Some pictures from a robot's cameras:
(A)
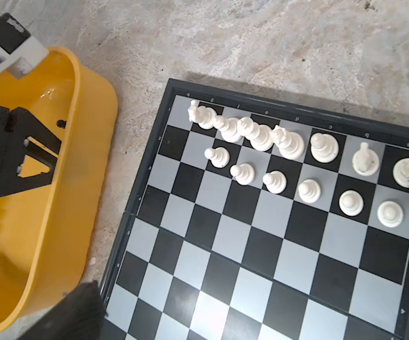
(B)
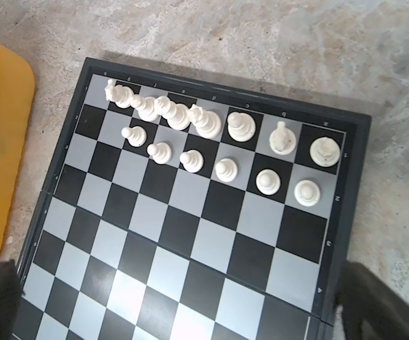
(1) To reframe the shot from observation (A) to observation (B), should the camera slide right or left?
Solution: right
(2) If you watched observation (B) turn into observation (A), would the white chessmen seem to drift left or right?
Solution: right
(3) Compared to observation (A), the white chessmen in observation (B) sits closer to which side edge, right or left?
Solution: left
